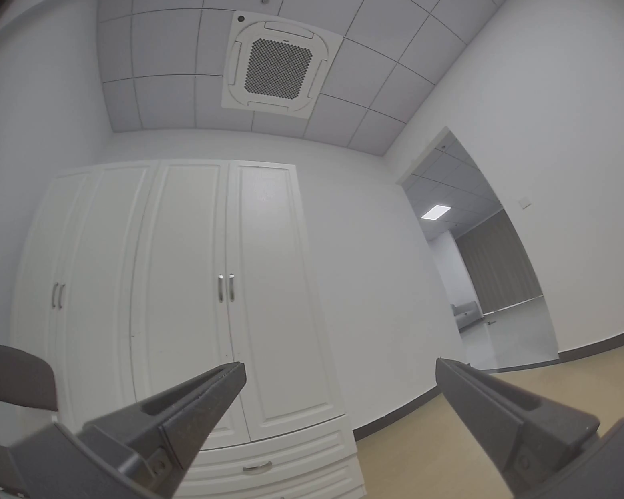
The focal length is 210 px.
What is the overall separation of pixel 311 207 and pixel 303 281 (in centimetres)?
106.0

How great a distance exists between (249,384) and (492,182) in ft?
7.047

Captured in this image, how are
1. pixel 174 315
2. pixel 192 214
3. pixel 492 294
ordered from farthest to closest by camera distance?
pixel 492 294 → pixel 192 214 → pixel 174 315

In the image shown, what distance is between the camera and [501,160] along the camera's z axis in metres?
1.215

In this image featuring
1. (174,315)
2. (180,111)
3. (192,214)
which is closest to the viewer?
(174,315)

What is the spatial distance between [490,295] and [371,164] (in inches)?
235.07

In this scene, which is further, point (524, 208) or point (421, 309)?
point (421, 309)

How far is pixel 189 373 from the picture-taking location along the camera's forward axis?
626mm

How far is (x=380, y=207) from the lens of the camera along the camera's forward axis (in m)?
2.178

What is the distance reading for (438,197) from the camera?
12.685ft

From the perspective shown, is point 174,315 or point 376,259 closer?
point 174,315

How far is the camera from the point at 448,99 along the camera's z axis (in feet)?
5.236

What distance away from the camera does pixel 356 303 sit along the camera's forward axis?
155.7cm

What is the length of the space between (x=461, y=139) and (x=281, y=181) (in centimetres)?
178.0

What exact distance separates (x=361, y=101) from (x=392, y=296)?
2051 mm

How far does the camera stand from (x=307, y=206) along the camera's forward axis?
1.837 meters

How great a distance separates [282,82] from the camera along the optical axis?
1.647 m

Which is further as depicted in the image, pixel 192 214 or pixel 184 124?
pixel 184 124

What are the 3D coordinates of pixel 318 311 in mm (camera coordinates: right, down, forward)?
(27, 271, 880)

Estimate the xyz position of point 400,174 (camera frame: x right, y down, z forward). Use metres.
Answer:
(1.129, -0.981, 2.453)

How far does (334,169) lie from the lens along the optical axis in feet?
7.330

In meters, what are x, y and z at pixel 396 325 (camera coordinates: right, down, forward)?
(0.697, 0.636, 1.568)

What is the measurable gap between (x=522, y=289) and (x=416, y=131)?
5.713m
